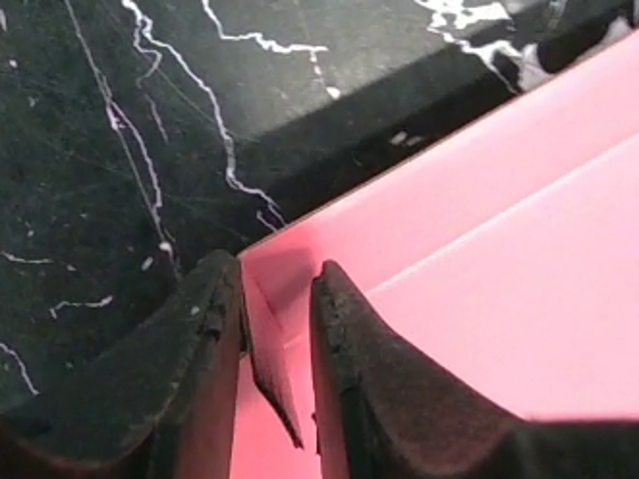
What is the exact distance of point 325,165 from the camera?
0.18 m

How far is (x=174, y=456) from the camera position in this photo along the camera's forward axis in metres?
0.08

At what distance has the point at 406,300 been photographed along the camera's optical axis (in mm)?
173

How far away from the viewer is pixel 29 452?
0.133 feet

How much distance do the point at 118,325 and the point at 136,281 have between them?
0.037 ft

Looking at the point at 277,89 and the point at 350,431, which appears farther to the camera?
the point at 277,89

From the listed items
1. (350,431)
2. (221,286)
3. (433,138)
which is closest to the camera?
(350,431)

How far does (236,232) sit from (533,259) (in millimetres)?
64

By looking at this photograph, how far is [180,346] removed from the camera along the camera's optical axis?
0.328 ft

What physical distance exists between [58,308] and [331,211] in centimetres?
6.2

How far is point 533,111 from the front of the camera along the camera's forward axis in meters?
0.17

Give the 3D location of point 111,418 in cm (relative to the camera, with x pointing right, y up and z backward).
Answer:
(-2.0, -1.7, -7.9)

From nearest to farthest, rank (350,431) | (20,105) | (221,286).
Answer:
(350,431)
(221,286)
(20,105)

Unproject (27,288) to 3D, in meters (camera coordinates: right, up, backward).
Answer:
(-0.061, -0.010, -0.173)

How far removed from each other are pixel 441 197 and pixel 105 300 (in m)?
0.07

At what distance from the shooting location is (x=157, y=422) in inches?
3.05

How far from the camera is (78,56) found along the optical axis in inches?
6.17

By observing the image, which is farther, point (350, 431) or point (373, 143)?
point (373, 143)

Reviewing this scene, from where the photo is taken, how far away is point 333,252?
0.16 meters

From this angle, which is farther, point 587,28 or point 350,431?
point 587,28

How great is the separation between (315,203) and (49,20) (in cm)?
6.6

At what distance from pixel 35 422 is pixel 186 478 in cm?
1.6

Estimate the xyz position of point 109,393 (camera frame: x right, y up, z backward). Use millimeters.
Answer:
(-22, -16, -86)
